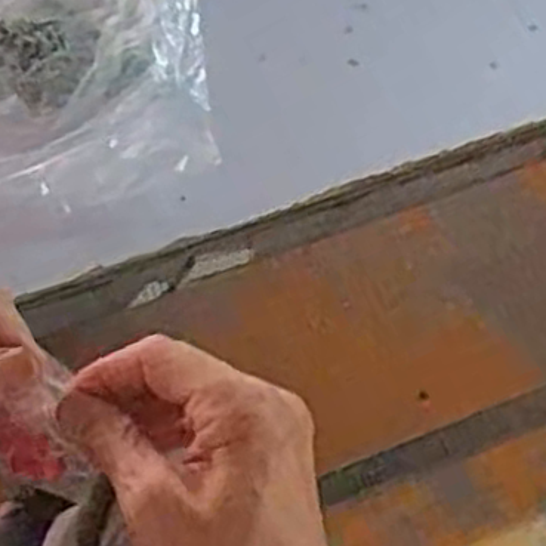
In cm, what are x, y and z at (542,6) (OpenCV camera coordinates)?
(18.4, -18.2, 72.3)

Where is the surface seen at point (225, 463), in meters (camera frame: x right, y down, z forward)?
(-0.017, 0.067, 0.369)

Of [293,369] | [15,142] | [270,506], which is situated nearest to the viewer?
[270,506]

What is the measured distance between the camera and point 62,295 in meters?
0.592

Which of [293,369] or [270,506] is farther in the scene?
[293,369]

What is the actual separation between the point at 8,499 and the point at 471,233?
2.255ft

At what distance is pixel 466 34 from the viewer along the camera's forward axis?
2.337ft

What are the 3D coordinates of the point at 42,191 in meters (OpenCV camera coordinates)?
(-0.129, -0.046, 0.587)

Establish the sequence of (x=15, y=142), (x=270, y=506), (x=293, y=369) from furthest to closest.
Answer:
(x=293, y=369)
(x=15, y=142)
(x=270, y=506)

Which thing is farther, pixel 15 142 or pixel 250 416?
pixel 15 142

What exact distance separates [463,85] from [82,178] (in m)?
0.261

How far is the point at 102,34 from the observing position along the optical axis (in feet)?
2.118

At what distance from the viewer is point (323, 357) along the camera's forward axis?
52.90 inches

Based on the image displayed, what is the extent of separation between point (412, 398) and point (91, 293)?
0.866m

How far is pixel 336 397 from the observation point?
1.368m

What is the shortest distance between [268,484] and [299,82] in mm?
367

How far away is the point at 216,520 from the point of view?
36.3 cm

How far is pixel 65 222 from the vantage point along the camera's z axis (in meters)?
0.592

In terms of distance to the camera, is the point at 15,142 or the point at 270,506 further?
the point at 15,142

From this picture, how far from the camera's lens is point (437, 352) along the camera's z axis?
1.396 m

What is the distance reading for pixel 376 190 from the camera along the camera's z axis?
63.7 centimetres

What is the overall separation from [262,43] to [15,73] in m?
0.160

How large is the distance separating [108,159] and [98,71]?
70 mm
